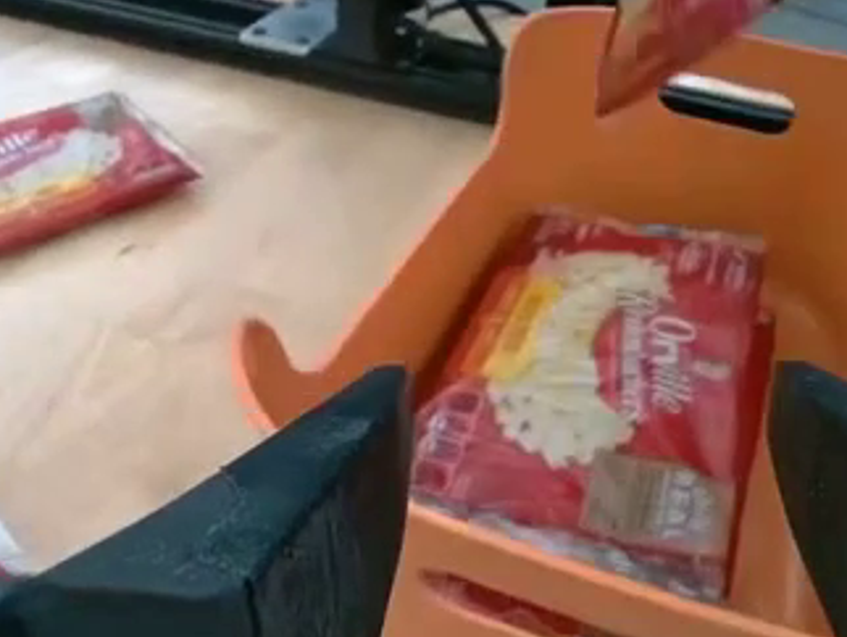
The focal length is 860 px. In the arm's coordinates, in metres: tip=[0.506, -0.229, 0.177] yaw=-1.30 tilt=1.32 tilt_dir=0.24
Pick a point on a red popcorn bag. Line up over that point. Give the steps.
Red popcorn bag: at (603, 388)
Spot straight below the gripper: below the picture
Offset right in the picture ≈ 0.033 m
Offset up in the picture ≈ 0.139 m
Picture right, in the arm's axes = (cos(yaw), sin(yaw)) = (cos(-1.30), sin(-1.30)) = (0.267, -0.964)
Picture up, in the arm's axes = (-sin(yaw), cos(yaw)) = (0.964, 0.267)
Move = offset right * picture right + offset up * picture up = 0.033 * (0.267, -0.964) + 0.139 * (0.964, 0.267) = (0.143, 0.005) m
Target = tip + move = (0.506, -0.229) + (0.143, 0.005) = (0.649, -0.224) m
Length of the move = sqrt(0.143^2 + 0.005^2) = 0.143 m
Lined up already (within 0.02 m)? 0.143 >= 0.02, so no
